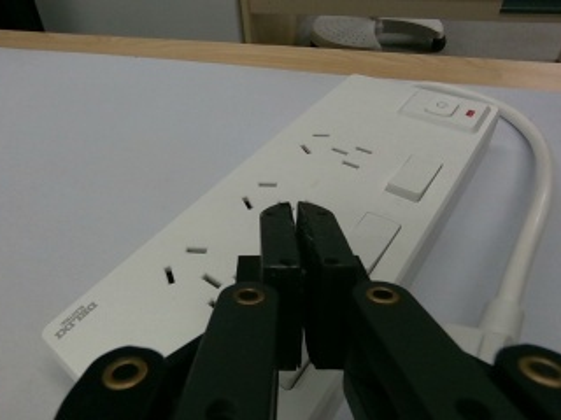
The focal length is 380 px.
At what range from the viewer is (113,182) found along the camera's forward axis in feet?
0.69

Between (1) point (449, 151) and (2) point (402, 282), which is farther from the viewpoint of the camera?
(1) point (449, 151)

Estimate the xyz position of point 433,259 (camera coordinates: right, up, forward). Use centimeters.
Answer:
(6.4, -2.1, 16.3)

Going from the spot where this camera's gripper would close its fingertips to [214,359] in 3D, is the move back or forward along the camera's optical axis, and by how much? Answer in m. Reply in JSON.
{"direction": "back", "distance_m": 0.057}

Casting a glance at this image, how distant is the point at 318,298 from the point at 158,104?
23.7cm

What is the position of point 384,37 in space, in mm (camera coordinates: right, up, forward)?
(461, 767, 1710)

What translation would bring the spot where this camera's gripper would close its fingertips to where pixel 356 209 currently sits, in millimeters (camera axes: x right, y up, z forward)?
(27, 7, 38)

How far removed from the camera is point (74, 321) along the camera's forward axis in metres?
0.12

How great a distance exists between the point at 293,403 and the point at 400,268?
0.06 m

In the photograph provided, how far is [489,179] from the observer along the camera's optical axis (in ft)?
0.65

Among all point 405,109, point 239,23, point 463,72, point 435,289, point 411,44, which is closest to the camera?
point 435,289

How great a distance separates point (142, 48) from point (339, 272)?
1.349ft

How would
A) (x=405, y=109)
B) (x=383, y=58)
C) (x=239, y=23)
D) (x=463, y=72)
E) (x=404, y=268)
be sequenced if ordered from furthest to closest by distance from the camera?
(x=239, y=23)
(x=383, y=58)
(x=463, y=72)
(x=405, y=109)
(x=404, y=268)

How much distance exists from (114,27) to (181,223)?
1.49 m

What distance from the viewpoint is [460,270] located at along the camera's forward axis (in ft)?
0.52

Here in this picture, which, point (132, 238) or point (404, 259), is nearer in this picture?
point (404, 259)

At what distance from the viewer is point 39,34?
46.0cm

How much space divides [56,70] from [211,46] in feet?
0.49

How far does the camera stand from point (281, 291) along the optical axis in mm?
77

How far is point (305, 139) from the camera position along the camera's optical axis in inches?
7.37

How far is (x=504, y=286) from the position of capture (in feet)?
0.41

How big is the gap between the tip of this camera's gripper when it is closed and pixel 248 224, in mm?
38

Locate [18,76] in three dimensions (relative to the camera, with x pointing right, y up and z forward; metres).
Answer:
(-0.234, 0.120, 0.326)

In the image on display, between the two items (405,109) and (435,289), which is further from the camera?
(405,109)

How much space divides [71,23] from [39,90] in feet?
4.44

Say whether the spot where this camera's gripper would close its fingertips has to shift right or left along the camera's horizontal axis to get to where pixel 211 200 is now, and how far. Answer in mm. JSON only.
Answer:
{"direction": "left", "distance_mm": 32}

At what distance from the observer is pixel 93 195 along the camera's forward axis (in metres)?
0.20
